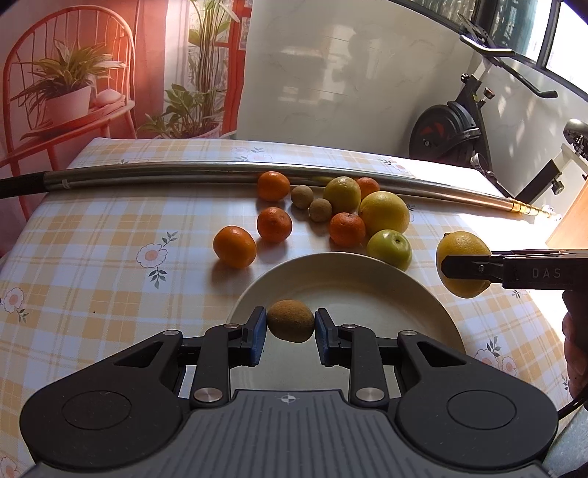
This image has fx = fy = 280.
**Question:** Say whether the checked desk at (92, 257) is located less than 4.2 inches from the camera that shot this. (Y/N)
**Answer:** N

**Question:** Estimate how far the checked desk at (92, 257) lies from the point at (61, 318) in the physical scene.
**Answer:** The vector from the point at (61, 318) to the checked desk at (92, 257) has a length of 2.9 inches.

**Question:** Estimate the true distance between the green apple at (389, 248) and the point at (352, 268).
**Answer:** As the crow flies, the green apple at (389, 248) to the point at (352, 268) is 1.6 inches.

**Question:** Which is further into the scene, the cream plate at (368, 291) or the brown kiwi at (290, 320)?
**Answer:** Of the cream plate at (368, 291) and the brown kiwi at (290, 320), the more distant from the viewpoint is the cream plate.

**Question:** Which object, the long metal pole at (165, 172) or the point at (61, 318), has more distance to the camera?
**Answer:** Between the point at (61, 318) and the long metal pole at (165, 172), the one that lies farther from the camera is the long metal pole at (165, 172).

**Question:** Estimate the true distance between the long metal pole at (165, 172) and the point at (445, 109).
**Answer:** As the crow flies, the long metal pole at (165, 172) to the point at (445, 109) is 53.0 inches.

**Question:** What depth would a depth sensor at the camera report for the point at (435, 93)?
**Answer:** In camera coordinates, the point at (435, 93) has a depth of 49.7 inches.

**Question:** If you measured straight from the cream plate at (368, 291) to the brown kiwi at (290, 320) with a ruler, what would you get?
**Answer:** Straight-line distance, the cream plate at (368, 291) to the brown kiwi at (290, 320): 4.9 inches.

